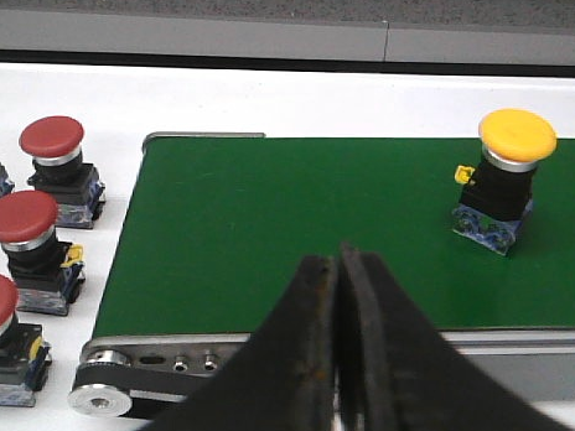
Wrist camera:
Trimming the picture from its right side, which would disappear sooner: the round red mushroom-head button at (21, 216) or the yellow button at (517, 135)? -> the yellow button
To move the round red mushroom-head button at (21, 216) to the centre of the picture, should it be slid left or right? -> right
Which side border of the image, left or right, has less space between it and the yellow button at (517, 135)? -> right
